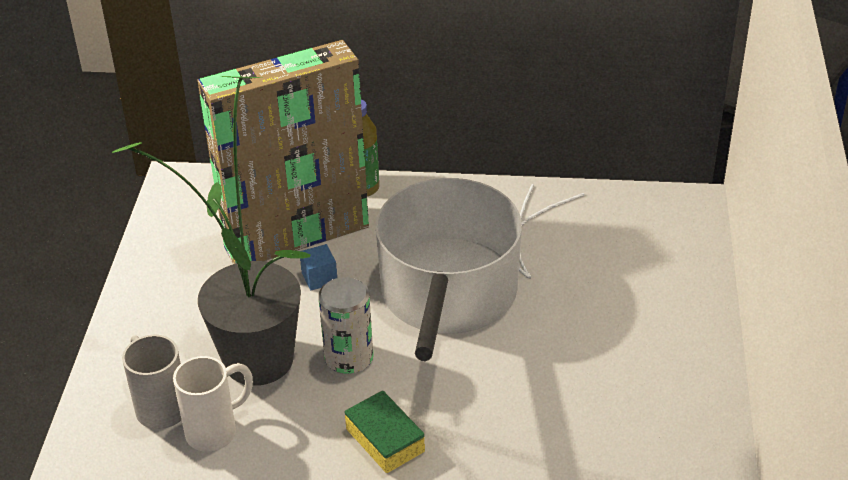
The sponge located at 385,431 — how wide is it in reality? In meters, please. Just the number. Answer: 0.07
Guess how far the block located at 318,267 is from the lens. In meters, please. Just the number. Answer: 1.93
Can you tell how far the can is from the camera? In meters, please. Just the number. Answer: 1.76
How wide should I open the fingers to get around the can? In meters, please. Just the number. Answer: 0.06
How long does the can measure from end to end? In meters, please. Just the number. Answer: 0.13
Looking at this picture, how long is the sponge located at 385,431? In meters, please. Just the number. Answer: 0.10
